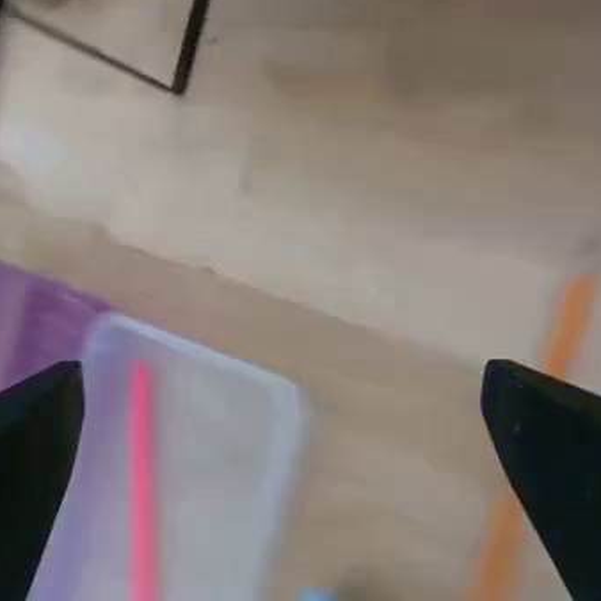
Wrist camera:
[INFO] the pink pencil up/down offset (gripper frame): 0.21 m down
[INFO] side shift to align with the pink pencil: 0.06 m left
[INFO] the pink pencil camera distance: 0.33 m
